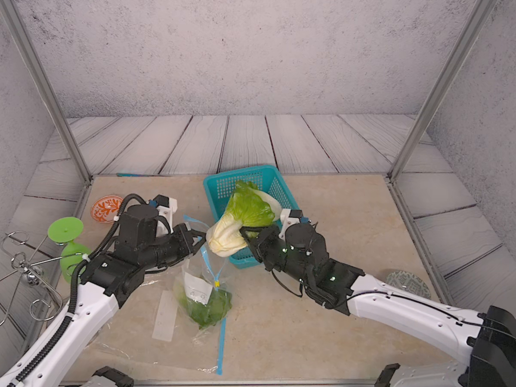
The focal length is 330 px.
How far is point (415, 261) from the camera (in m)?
1.01
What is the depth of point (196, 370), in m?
0.80
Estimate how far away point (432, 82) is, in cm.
98.8
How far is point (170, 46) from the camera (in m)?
0.92
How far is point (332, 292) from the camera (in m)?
0.57
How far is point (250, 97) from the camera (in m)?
1.04
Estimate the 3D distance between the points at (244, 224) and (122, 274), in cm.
33.1
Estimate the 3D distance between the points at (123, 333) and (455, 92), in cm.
115.5
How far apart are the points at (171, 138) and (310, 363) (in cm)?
81.9
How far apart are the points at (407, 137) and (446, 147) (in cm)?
16.3
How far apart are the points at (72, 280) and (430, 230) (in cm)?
108.3
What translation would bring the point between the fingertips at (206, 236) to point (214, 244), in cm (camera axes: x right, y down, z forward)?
1.9, 1.2, -3.3
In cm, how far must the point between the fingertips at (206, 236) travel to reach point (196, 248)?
6.0
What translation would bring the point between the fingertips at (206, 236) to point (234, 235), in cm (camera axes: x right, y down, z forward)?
6.4, -0.4, -1.0
